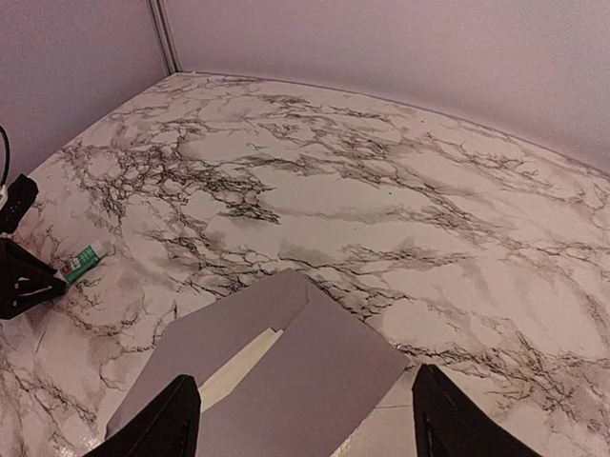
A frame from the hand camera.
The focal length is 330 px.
> Always grabbing the rightmost remaining item in view, which of the green-white glue tube or the envelope gets picked second?
The green-white glue tube
> Should I tell a person facing the camera to turn to their right from the green-white glue tube to find the envelope?
No
> Using screen coordinates where y increases downward, is the dy needed to move a cursor from the green-white glue tube to the envelope negative or positive?
Positive
